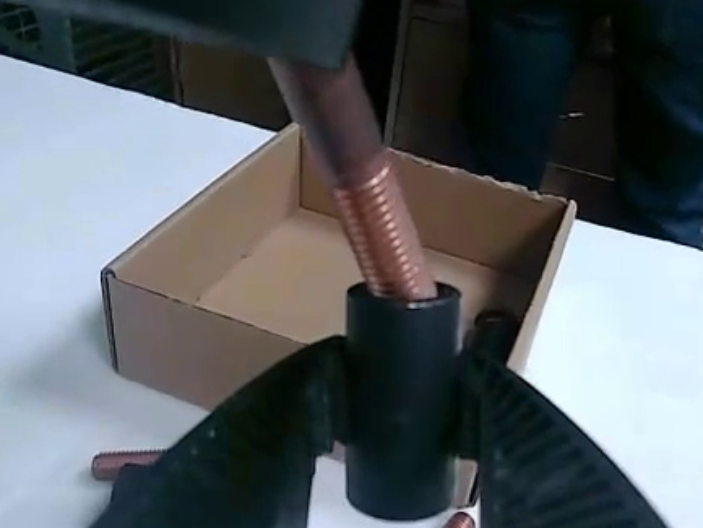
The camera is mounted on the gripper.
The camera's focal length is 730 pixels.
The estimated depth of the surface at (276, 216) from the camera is 406 mm.
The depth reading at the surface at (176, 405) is 306 mm.
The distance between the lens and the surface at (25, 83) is 544 mm.
